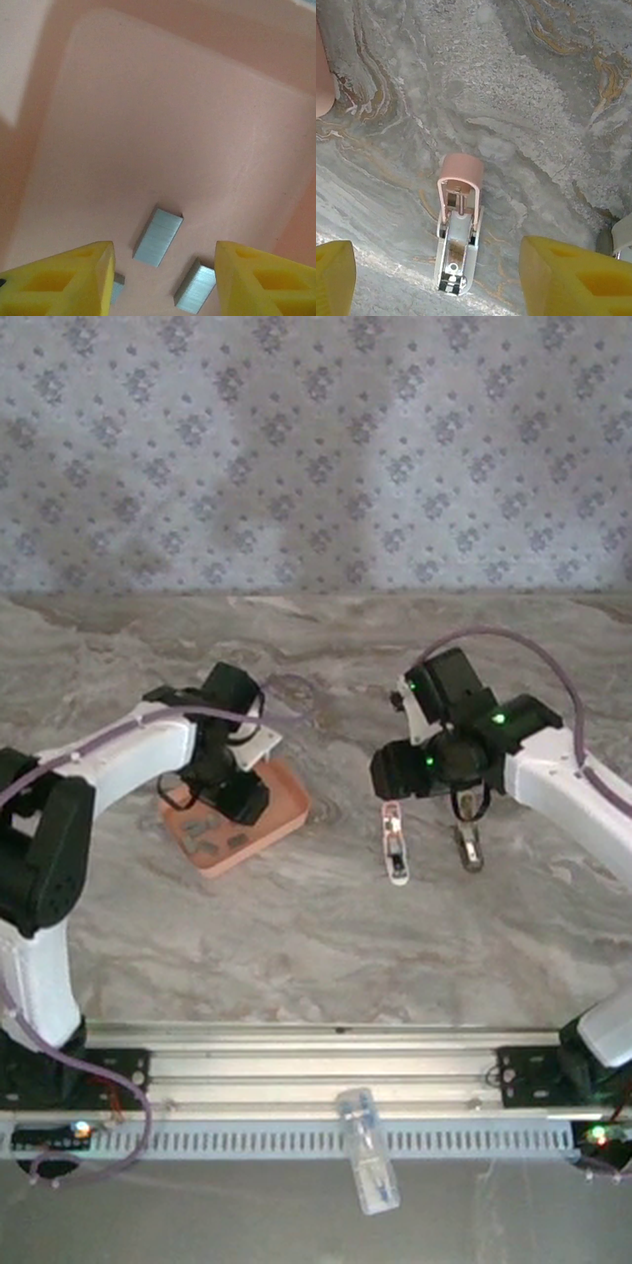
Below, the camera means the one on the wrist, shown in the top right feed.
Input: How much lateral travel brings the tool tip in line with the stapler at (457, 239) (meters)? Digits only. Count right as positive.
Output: 0.015
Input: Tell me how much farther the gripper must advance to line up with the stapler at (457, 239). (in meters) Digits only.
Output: 0.092
